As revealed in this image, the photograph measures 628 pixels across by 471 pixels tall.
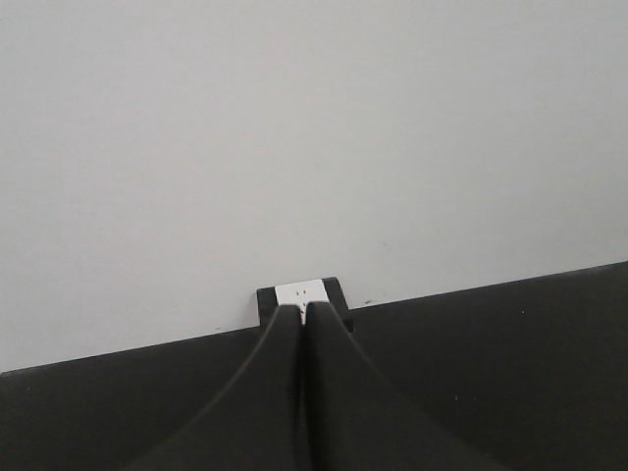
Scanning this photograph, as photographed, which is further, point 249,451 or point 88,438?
point 88,438

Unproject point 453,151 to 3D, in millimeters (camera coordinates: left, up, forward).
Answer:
(-271, 112, 870)

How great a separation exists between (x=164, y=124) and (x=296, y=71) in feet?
0.736

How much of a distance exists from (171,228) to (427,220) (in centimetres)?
45.6

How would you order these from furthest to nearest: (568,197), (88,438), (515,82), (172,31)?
(568,197), (515,82), (172,31), (88,438)

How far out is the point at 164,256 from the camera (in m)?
0.802

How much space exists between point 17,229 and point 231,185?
32.7 cm

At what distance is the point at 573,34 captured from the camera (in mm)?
860

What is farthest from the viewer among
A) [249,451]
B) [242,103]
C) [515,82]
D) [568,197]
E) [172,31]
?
[568,197]

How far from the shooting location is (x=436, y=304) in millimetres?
883

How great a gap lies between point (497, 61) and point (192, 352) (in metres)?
0.712

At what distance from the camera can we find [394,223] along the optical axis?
0.881 m

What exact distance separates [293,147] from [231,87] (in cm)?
13.9

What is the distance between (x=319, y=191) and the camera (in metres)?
0.835

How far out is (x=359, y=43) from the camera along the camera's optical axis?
78.3 centimetres

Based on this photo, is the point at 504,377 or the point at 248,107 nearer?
the point at 504,377

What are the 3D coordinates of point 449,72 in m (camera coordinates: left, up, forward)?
(-0.250, 0.241, 0.828)

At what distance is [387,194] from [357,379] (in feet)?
2.616

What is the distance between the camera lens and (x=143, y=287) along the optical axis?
80.6 centimetres

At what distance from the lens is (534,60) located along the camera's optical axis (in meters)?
0.856

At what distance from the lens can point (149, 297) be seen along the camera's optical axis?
0.812m

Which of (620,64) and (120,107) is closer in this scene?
(120,107)

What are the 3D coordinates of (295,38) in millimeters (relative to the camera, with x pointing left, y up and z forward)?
(11, 274, 760)
